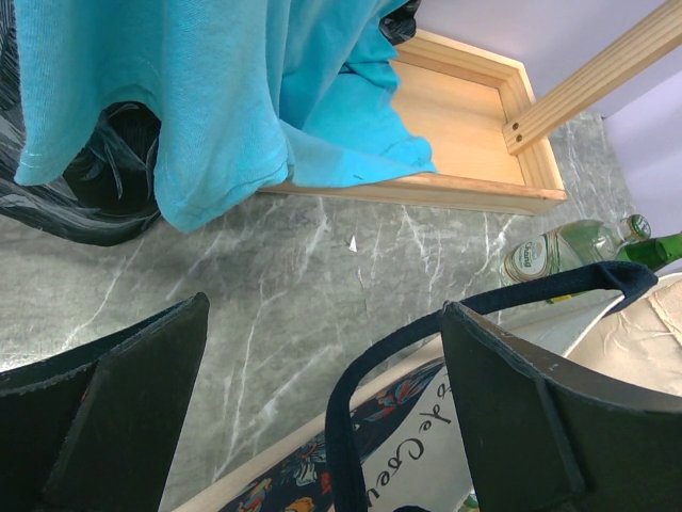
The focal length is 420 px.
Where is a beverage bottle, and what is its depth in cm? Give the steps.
Pixel: (583, 242)
Edge pixels: (501, 263), (649, 227)
Size in the image = sqrt((649 - 501)**2 + (263 - 227)**2) = 152 px
Actual size ~ 16.5 cm
Distance = focal length * actual size / size in the image = 420 * 16.5 / 152 = 45.6 cm
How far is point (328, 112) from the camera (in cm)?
47.8
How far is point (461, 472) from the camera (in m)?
0.151
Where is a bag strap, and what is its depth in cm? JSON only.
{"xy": [631, 277], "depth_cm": 21.9}
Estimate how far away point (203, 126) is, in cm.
16.6
